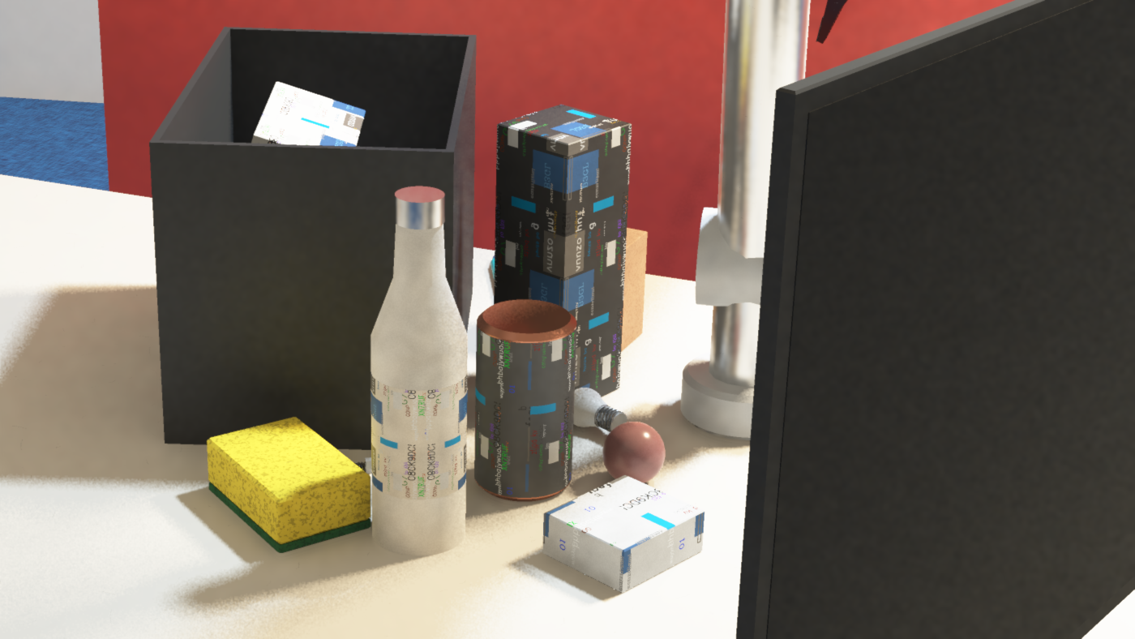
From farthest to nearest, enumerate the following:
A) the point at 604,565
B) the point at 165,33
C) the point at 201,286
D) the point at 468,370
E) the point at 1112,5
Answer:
1. the point at 165,33
2. the point at 468,370
3. the point at 201,286
4. the point at 604,565
5. the point at 1112,5

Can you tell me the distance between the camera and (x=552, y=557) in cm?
127.7

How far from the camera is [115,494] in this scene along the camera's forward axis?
134.0cm

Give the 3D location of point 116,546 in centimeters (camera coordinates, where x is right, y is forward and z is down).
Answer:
(-28.5, 127.6, 14.3)

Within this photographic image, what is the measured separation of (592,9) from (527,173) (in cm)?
59.8

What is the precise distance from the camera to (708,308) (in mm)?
1671

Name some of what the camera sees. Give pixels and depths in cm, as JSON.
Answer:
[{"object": "ball", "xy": [633, 452], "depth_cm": 135.0}, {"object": "sponge", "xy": [289, 484], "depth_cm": 127.8}]

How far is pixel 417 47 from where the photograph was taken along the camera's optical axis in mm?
1602

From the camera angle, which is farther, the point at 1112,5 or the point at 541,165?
the point at 541,165

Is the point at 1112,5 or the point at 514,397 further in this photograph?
the point at 514,397

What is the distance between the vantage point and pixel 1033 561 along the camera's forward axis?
0.976 m

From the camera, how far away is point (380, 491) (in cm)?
127.0

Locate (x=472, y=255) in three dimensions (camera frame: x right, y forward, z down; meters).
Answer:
(-0.078, 1.656, -0.052)

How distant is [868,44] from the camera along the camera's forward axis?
190.3cm

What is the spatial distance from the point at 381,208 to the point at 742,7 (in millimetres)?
272

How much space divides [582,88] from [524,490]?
759 millimetres

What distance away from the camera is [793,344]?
72.5cm

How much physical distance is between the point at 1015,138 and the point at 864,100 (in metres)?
0.135
